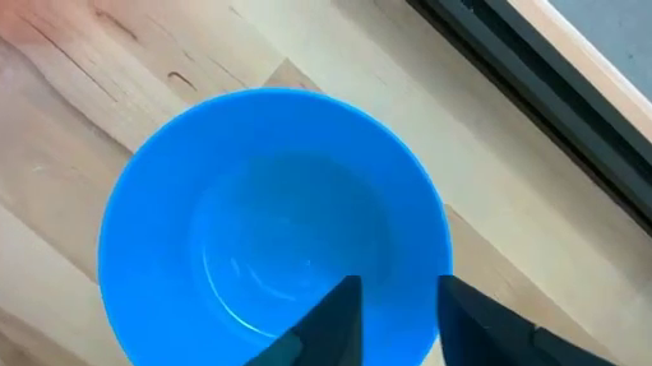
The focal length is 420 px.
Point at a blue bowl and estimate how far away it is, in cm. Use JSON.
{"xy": [273, 198], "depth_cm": 17.9}
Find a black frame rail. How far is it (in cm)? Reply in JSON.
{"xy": [489, 31], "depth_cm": 17.0}
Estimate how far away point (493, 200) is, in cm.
18.6
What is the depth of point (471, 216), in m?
0.19
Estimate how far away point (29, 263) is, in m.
0.18
